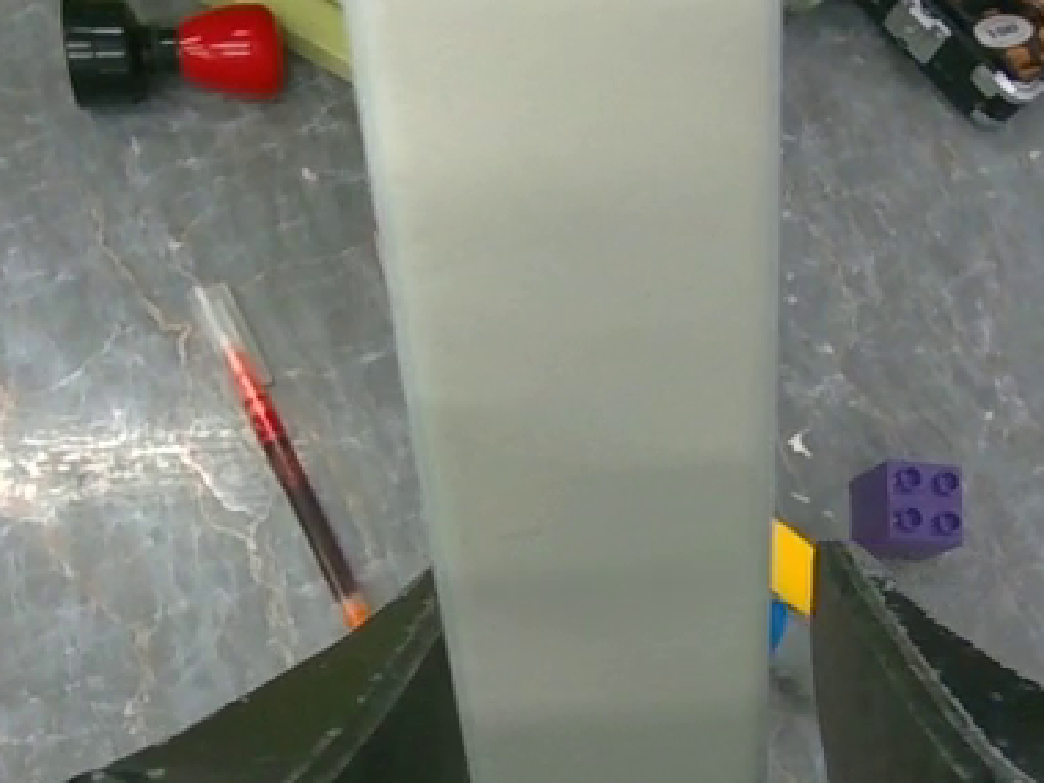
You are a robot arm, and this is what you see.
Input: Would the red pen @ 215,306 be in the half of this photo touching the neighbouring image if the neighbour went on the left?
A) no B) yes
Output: B
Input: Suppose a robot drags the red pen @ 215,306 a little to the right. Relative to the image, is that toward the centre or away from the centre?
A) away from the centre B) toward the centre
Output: B
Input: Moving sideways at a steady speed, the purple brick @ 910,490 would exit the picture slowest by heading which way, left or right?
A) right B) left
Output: B
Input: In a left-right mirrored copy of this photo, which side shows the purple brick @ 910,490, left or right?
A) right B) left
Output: B
